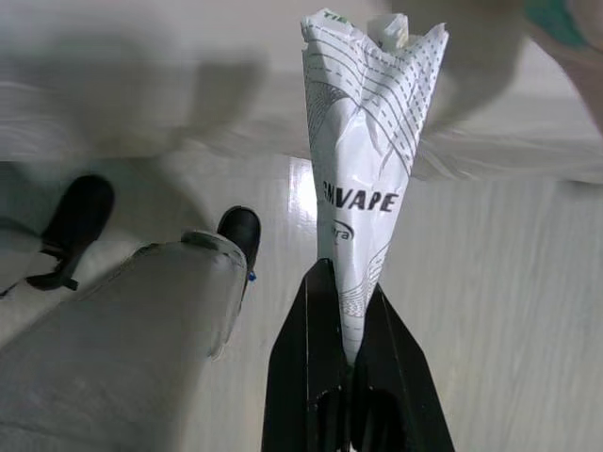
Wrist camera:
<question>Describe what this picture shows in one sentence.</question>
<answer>A black gripper holds a crumpled white piece of printed packaging above a pale floor, with a person's dark shoes and light trousers visible on the left.</answer>
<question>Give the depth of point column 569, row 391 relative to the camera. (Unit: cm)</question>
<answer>84.9</answer>
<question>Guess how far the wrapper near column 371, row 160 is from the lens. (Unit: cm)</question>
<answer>7.1</answer>
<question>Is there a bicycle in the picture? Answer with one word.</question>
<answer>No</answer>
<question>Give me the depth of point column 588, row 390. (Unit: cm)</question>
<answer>85.4</answer>
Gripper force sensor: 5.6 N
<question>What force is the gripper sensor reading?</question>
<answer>The gripper force sensor reads 5.6 N.</answer>
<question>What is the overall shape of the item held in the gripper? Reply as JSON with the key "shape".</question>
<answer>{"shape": "cone"}</answer>
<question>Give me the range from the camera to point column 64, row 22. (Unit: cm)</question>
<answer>17.9</answer>
